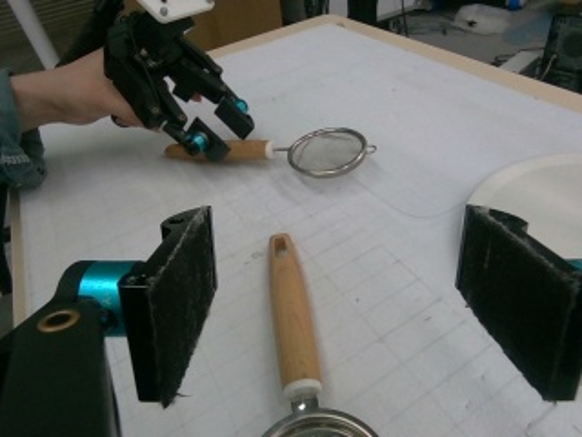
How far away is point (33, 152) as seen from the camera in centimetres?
40.6

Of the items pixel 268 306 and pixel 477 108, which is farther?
pixel 477 108

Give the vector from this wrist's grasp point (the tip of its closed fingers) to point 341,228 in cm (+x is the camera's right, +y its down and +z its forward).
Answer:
(2.8, -0.1, 19.1)

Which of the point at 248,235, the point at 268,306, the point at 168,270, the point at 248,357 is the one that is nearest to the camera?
the point at 168,270

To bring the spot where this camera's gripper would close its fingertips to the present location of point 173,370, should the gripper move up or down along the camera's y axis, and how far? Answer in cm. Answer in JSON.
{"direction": "down", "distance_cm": 2.1}

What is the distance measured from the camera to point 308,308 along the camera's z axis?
9.46 inches

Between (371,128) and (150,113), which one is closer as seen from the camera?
(150,113)

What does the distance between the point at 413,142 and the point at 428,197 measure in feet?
0.266

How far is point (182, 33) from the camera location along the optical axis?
1.153 feet

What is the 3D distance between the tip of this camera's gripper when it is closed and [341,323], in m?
0.144

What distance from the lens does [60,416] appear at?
4.5cm

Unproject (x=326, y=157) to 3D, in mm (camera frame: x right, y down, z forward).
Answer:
(34, -58, 377)

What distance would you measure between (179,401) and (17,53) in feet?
8.976

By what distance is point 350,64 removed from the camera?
53.6cm

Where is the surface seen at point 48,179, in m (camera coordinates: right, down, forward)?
(-0.258, -0.042, 0.422)

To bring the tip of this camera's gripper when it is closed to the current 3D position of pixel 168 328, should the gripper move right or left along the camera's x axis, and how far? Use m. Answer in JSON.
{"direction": "left", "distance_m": 0.033}

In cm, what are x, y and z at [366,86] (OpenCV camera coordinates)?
(9.2, -16.0, 47.8)

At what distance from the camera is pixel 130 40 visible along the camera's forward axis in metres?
0.322

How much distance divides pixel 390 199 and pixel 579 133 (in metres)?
0.189

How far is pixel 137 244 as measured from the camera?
325 mm

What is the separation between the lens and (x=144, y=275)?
0.070 m

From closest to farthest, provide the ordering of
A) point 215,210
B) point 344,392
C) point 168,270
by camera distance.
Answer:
1. point 168,270
2. point 344,392
3. point 215,210

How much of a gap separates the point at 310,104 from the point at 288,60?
15.0 centimetres

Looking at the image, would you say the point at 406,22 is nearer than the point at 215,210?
No

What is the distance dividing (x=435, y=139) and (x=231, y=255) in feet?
0.731

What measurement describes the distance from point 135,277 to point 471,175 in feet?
1.039

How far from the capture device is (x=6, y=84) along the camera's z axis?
1.158ft
